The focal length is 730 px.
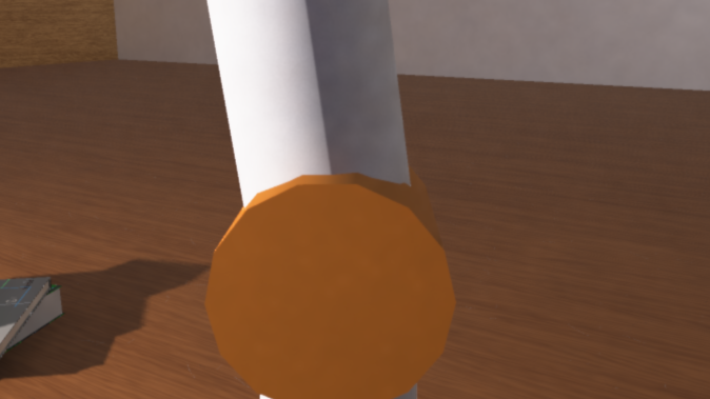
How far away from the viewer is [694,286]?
0.82 metres

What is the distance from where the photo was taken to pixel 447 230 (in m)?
1.03

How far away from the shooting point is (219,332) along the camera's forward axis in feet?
0.97

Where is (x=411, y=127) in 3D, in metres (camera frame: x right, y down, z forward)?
(0.146, -0.186, 1.897)

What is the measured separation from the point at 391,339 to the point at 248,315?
0.06 meters

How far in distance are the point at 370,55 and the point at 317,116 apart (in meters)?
0.03

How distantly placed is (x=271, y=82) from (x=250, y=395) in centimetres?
37.6

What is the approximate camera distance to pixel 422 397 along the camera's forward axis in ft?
1.94

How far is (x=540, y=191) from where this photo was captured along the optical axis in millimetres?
1244

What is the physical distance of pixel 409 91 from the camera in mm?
2725

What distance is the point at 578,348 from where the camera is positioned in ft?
2.21

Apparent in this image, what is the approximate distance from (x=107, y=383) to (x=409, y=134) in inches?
50.11

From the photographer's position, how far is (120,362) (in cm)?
65.4

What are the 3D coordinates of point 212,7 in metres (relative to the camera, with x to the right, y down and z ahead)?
(-0.058, -0.078, 0.298)

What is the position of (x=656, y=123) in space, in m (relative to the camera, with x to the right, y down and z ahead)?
(0.808, -0.203, 1.947)

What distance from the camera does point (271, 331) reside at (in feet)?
0.97
